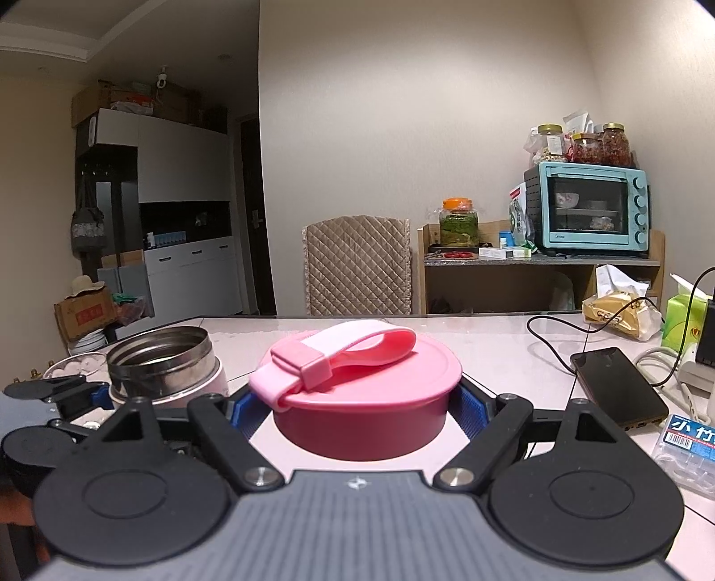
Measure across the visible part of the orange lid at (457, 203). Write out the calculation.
Real size ≈ 10.8 cm
Edge pixels: (442, 204), (472, 203)
Size in pixels = √((472 - 442)² + (204 - 203)²) = 30 px
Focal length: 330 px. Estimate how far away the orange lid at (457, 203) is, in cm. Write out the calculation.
Depth = focal length · real size / size in pixels = 330 · 10.8 / 30 = 118.8 cm
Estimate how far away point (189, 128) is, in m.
2.317
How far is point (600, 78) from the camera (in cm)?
89.1
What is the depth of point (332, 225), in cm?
128.3
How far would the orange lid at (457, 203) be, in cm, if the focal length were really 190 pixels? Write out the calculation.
Depth = focal length · real size / size in pixels = 190 · 10.8 / 30 = 68.4 cm
